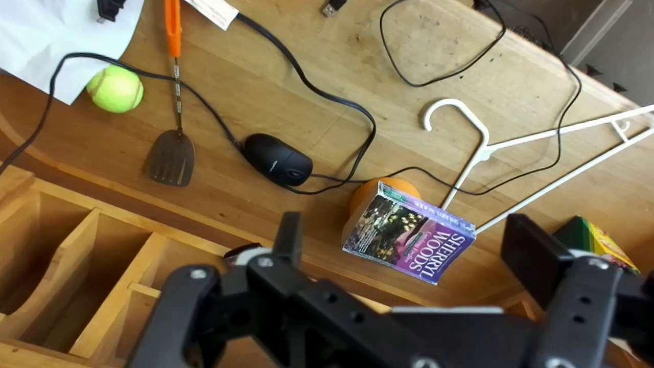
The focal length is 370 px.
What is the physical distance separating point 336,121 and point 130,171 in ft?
1.127

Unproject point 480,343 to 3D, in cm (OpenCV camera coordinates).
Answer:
(3.4, 3.6, 8.5)

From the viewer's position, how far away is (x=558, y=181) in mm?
572

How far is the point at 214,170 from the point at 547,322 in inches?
22.31

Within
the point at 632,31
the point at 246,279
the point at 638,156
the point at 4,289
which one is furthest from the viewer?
the point at 632,31

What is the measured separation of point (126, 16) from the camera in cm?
46.5

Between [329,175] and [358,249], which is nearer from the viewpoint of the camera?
[358,249]

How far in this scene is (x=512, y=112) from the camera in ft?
1.693

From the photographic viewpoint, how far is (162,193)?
62.5 centimetres

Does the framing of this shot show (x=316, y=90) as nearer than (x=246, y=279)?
No

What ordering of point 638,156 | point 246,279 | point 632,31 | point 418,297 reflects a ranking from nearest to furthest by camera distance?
point 246,279 → point 638,156 → point 418,297 → point 632,31

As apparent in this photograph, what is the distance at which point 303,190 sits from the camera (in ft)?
1.987

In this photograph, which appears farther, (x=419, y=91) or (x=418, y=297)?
(x=418, y=297)

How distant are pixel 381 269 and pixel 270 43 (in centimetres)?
43.8

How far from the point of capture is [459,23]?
1.499 feet

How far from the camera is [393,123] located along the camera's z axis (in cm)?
53.5

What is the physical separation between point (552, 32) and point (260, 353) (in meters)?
1.267

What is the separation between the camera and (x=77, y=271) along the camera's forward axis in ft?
1.489

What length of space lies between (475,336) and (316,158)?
19.47 inches

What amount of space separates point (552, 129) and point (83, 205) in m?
0.616

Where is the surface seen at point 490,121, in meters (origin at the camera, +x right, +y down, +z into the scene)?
(0.225, -0.089, 0.524)

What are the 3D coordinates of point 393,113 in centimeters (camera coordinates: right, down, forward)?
(9.0, -10.0, 52.6)

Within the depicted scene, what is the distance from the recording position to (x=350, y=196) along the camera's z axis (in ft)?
2.002
